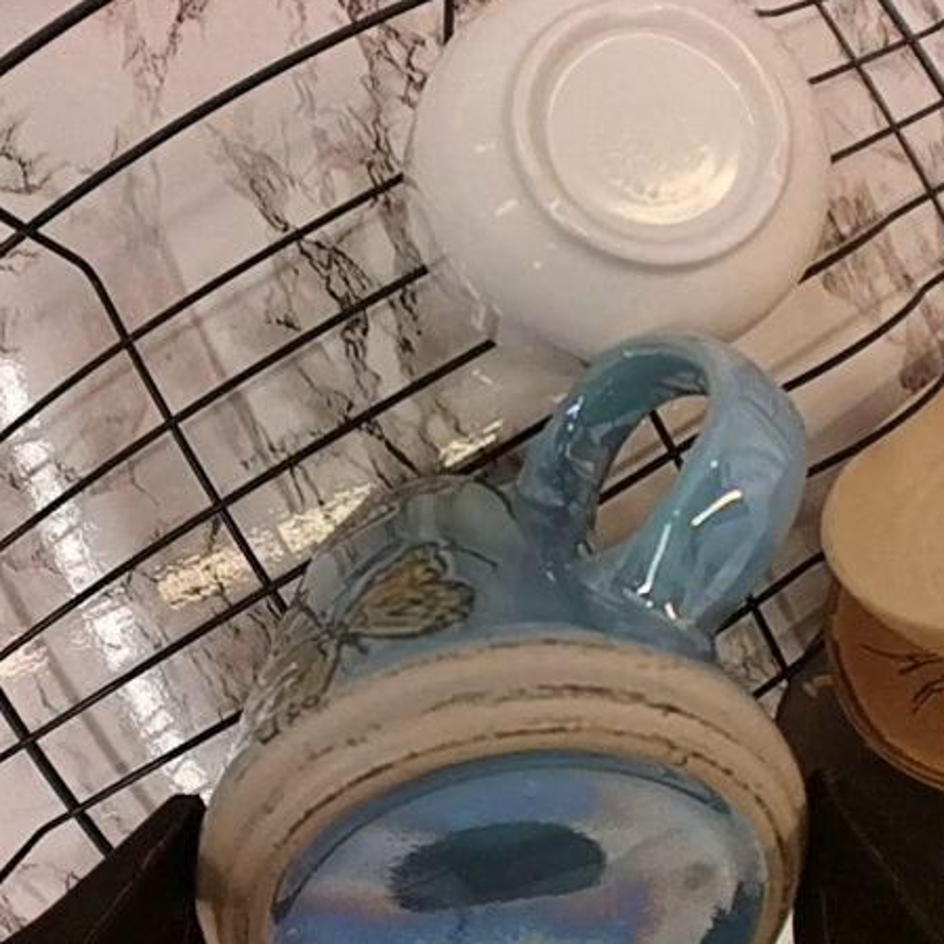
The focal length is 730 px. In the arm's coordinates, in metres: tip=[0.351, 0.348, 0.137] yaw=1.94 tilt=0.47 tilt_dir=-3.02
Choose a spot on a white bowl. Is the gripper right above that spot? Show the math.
White bowl: pixel (621, 156)
Where the gripper would land: (502, 834)
Offset right in the image ≈ 0.031 m
Offset up in the image ≈ 0.113 m
Image right, in the arm's axes = (cos(yaw), sin(yaw)) = (cos(1.94), sin(1.94)) = (-0.361, 0.933)
Image up, in the arm's axes = (-sin(yaw), cos(yaw)) = (-0.933, -0.361)
Move = offset right × image right + offset up × image up = 0.031 × (-0.361, 0.933) + 0.113 × (-0.933, -0.361) = (-0.117, -0.012) m
Target = tip + move = (0.351, 0.348) + (-0.117, -0.012) = (0.234, 0.336) m
Distance to move = √((-0.117)² + (-0.012)²) = 0.118 m
Lined up (within 0.02 m)? 0.118 ≥ 0.02, so no
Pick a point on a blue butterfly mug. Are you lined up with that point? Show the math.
Blue butterfly mug: pixel (505, 772)
Where the gripper would land: (502, 834)
Offset right in the image ≈ -0.002 m
Offset up in the image ≈ 0.019 m
Image right, in the arm's axes = (cos(yaw), sin(yaw)) = (cos(1.94), sin(1.94)) = (-0.361, 0.933)
Image up, in the arm's axes = (-sin(yaw), cos(yaw)) = (-0.933, -0.361)
Move = offset right × image right + offset up × image up = -0.002 × (-0.361, 0.933) + 0.019 × (-0.933, -0.361) = (-0.017, -0.009) m
Target = tip + move = (0.351, 0.348) + (-0.017, -0.009) = (0.334, 0.339) m
Distance to move = √((-0.017)² + (-0.009)²) = 0.019 m
Lined up (within 0.02 m)? 0.019 < 0.02, so yes
